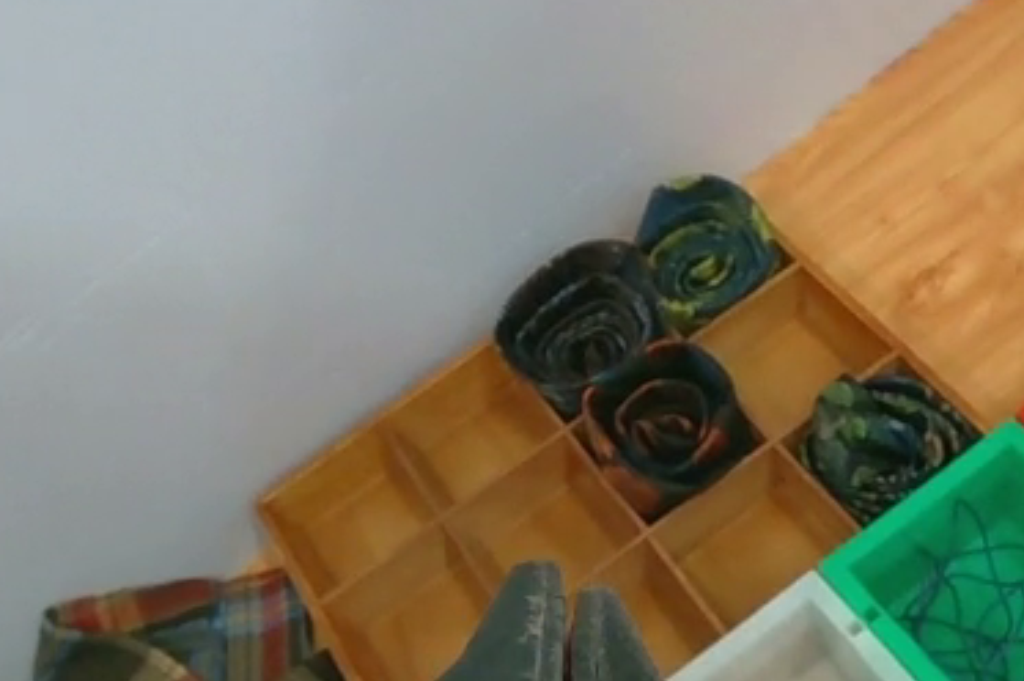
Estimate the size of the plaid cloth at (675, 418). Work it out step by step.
True size ~ 8.6 cm
Edge pixels: (599, 467), (731, 383)
Size in pixels = sqrt((731 - 599)**2 + (467 - 383)**2) = 156 px
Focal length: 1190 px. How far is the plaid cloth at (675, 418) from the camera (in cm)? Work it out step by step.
Depth = focal length * true size / size in pixels = 1190 * 8.6 / 156 = 65.6 cm
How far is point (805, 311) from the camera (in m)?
0.703
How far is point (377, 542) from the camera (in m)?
0.700
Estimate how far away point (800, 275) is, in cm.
69.0
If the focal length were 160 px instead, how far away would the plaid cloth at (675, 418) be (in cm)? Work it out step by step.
Depth = focal length * true size / size in pixels = 160 * 8.6 / 156 = 8.8 cm
